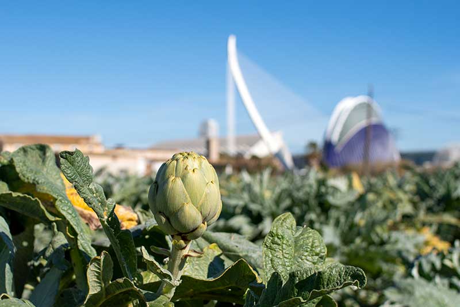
### Distance from the large green leaf at column 101, row 208 to the yellowing leaf at column 91, row 215, in mm?
The direct distance between the yellowing leaf at column 91, row 215 and the large green leaf at column 101, row 208 works out to 157 millimetres.

### Depth estimate for the large green leaf at column 101, row 208, please. (in mm)
From where the picture was taken, the large green leaf at column 101, row 208 is about 956 millimetres away.

### With the green artichoke at column 185, row 196 as zero, what's the depth of the yellowing leaf at column 91, row 215, in mm?
The depth offset of the yellowing leaf at column 91, row 215 relative to the green artichoke at column 185, row 196 is 196 millimetres.

